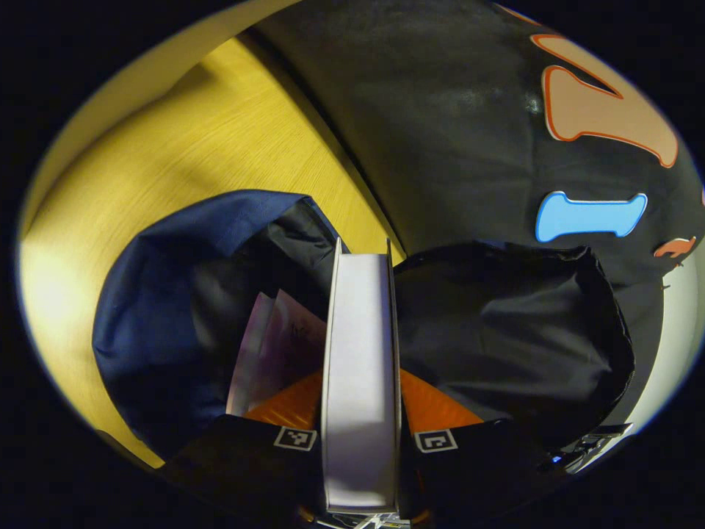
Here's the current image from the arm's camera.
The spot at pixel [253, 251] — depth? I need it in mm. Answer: 184 mm
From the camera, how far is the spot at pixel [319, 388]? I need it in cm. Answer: 11.0 cm
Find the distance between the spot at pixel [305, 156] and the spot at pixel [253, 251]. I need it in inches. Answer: 7.7 in
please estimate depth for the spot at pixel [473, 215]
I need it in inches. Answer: 15.2 in
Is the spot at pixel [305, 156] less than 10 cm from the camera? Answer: no
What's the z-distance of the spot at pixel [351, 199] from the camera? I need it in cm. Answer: 39.7 cm
